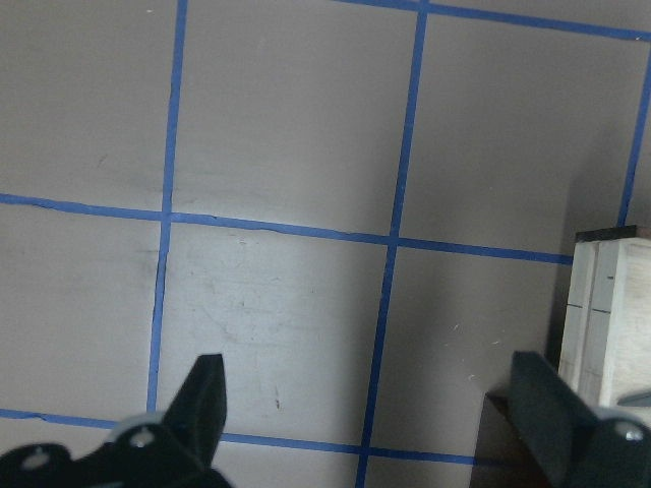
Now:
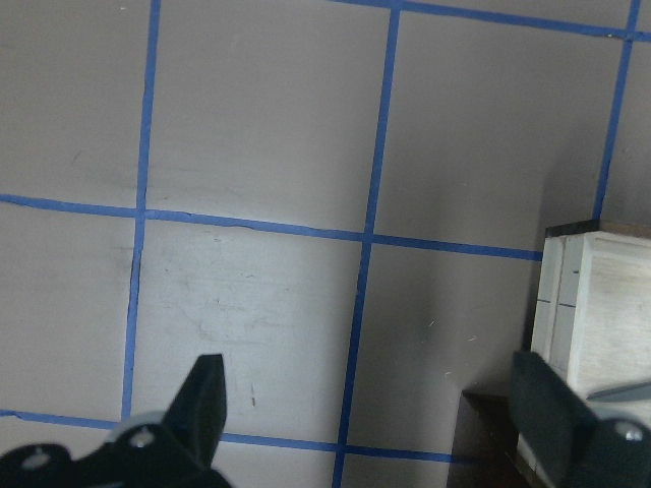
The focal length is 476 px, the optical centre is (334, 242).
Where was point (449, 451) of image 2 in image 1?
[472, 454]
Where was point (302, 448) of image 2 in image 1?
[326, 451]
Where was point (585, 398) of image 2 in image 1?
[615, 402]
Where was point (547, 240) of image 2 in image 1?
[578, 245]
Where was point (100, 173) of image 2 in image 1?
[125, 176]
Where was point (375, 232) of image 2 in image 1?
[400, 235]
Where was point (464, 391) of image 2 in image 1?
[488, 394]
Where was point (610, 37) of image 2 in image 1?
[637, 40]
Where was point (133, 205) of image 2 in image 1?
[159, 208]
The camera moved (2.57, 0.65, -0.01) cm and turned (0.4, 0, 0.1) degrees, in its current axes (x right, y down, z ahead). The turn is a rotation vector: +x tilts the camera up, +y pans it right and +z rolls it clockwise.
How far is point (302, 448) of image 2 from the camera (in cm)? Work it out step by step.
Same point in image 1: (326, 451)
Lens distortion: small
Without the rotation = (326, 451) rotated by (-0.4, 0, -0.1) degrees = (326, 455)
Parallax in x = 326 - 302 = 24 px
Pixels from centre = 326 - 334 = -8 px
Depth = (focal length × move right - pixels from centre × move ahead) / parallax = (476 × 2.57 - (-8) × (-0.01)) / 24 = (1223.32 - 0.08) / 24 = 1223.24 / 24 = 51.0 cm
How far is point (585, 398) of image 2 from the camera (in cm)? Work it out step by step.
Same point in image 1: (615, 402)
Lens distortion: small
Without the rotation = (615, 402) rotated by (-0.4, 0, -0.1) degrees = (616, 405)
Parallax in x = 616 - 585 = 31 px
Pixels from centre = 616 - 334 = 282 px
Depth = (focal length × move right - pixels from centre × move ahead) / parallax = (476 × 2.57 - 282 × (-0.01)) / 31 = (1223.32 - (-2.82)) / 31 = 1226.14 / 31 = 39.6 cm
